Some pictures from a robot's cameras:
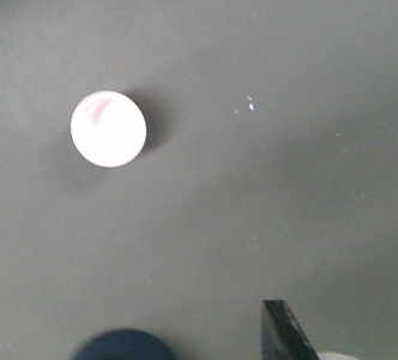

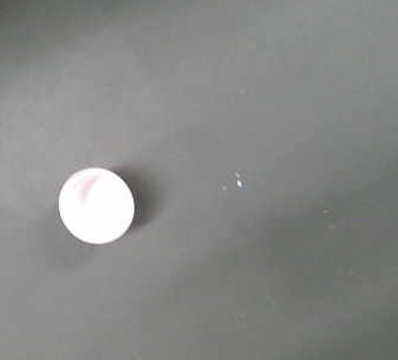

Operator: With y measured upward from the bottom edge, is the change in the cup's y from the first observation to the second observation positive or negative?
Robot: negative
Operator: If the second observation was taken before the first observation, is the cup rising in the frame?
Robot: yes
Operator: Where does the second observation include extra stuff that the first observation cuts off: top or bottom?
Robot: top
